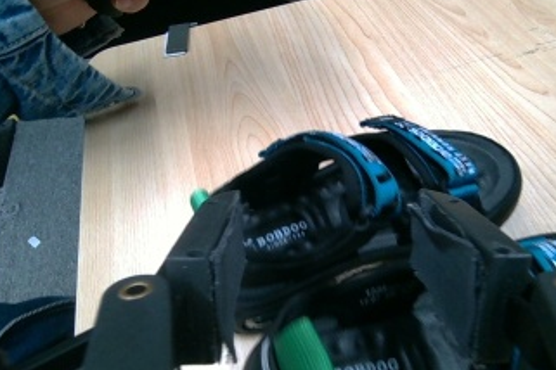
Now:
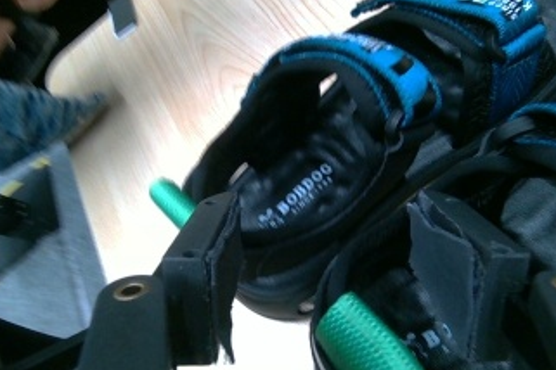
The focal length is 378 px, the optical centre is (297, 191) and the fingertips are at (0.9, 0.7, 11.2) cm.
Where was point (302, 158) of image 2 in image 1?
[287, 210]
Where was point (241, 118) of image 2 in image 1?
[261, 166]
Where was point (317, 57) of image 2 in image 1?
[331, 149]
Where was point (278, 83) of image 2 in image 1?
[294, 153]
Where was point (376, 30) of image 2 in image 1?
[373, 143]
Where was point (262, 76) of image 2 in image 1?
[285, 143]
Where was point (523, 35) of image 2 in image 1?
[463, 187]
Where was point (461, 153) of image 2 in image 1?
[402, 249]
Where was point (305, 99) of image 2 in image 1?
[306, 169]
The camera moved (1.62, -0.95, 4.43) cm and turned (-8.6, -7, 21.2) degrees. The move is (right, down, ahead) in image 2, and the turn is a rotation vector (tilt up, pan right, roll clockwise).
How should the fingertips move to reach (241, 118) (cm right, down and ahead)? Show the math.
Match in image 1: (261, 166)
Lens distortion: small
With the camera's turn undone = (261, 166) rotated by (8.6, 7, -21.2) degrees = (289, 116)
Shift in x = 289 - 241 = 48 px
Pixels from centre = 289 - 297 = -8 px
Depth = (focal length · move right - pixels from centre · move ahead) / shift = (378 · 1.62 - (-8) · 4.43) / 48 = (612.36 - (-35.44)) / 48 = 647.8 / 48 = 13.5 cm
Right of the camera = (x - centre x) · depth / focal length = (241 - 297) · 13.5 / 378 = -2.0 cm
Down from the camera = (y - centre y) · depth / focal length = (118 - 191) · 13.5 / 378 = -2.6 cm
From the fingertips = (right, down, depth) - fingertips = (-2.0, -2.6, 13.5) - (0.9, 0.7, 11.2) = (-2.9, -3.3, 2.3) cm
Between the fingers? no
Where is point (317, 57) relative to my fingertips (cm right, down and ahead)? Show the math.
Match in image 1: (331, 149)
Lens distortion: small
With the camera's turn undone = (331, 149) rotated by (8.6, 7, -21.2) degrees = (350, 71)
Shift in x = 350 - 317 = 33 px
Pixels from centre = 350 - 297 = 53 px
Depth = (focal length · move right - pixels from centre · move ahead) / shift = (378 · 1.62 - 53 · 4.43) / 33 = (612.36 - 234.79) / 33 = 377.57 / 33 = 11.4 cm
Right of the camera = (x - centre x) · depth / focal length = (317 - 297) · 11.4 / 378 = 0.6 cm
Down from the camera = (y - centre y) · depth / focal length = (57 - 191) · 11.4 / 378 = -4.0 cm
From the fingertips = (right, down, depth) - fingertips = (0.6, -4.0, 11.4) - (0.9, 0.7, 11.2) = (-0.3, -4.7, 0.2) cm
Between the fingers? no
